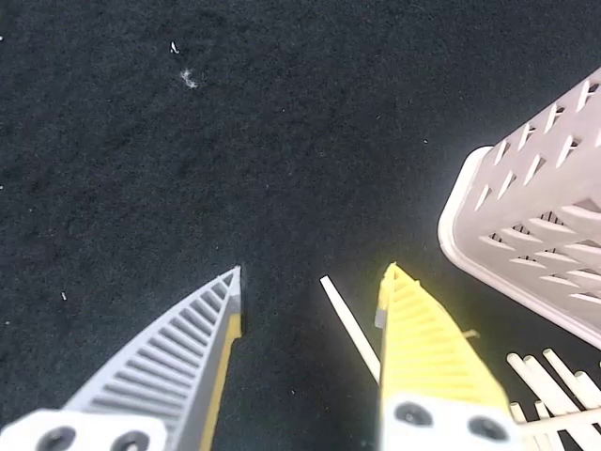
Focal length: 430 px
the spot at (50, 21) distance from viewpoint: 211 millimeters.
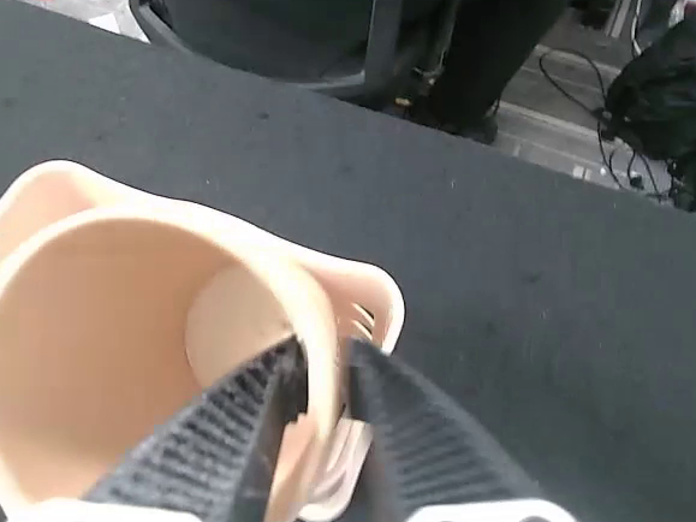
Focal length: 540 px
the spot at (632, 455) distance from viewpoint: 296 millimeters.
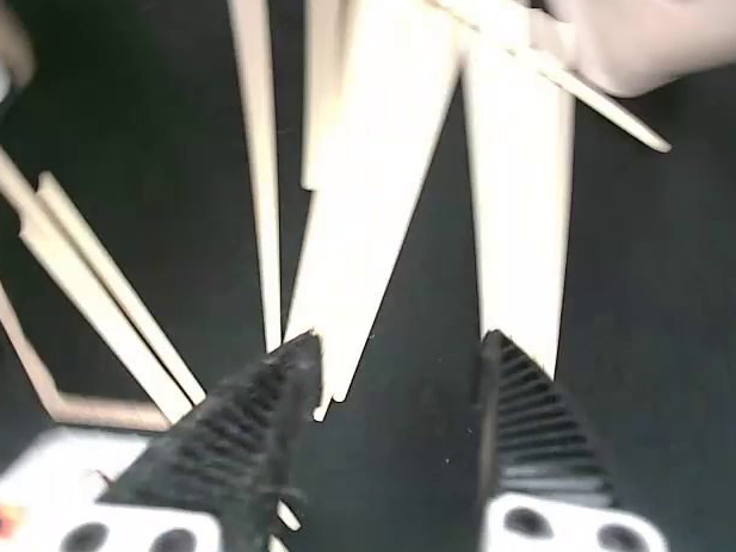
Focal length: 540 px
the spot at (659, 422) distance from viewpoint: 293 millimeters.
